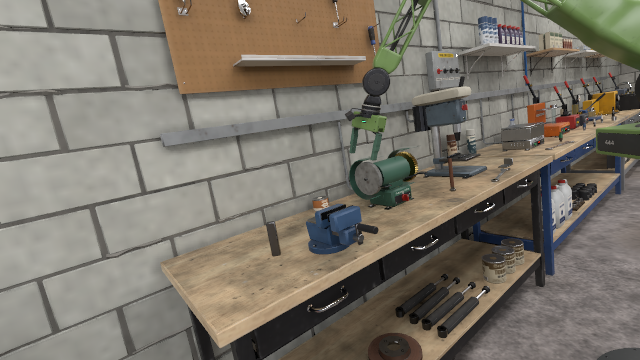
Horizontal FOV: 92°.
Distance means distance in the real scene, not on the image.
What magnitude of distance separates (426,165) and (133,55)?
186.1 centimetres

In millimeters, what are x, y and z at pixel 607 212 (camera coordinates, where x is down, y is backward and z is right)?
(325, -3079, 2872)

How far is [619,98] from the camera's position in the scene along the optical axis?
12.698 ft

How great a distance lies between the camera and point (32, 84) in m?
0.959

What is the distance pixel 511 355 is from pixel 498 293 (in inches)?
11.66

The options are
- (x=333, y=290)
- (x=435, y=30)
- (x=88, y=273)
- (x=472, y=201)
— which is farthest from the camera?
(x=435, y=30)

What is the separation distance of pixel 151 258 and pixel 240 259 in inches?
14.82

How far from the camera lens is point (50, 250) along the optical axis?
3.279 ft

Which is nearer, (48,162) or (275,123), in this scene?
(48,162)

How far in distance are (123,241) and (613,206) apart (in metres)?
4.299

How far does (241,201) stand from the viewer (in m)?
1.384

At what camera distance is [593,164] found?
4.030 meters

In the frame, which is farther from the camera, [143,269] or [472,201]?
[472,201]

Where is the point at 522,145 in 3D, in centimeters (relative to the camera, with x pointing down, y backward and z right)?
(-25.6, -228.6, 150.2)

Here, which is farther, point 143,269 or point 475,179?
point 475,179

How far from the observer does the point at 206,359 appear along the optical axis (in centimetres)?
121.8

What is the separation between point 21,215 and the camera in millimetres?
954

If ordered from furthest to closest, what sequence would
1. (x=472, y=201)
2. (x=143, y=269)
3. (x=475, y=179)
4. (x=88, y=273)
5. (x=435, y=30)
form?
1. (x=435, y=30)
2. (x=475, y=179)
3. (x=472, y=201)
4. (x=143, y=269)
5. (x=88, y=273)

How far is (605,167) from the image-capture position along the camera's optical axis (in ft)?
12.451

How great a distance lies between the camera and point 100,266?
42.46 inches

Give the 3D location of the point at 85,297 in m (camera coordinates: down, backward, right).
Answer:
(0.402, -1.056, -0.803)

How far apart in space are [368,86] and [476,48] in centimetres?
183.1

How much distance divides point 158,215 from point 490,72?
2908 millimetres
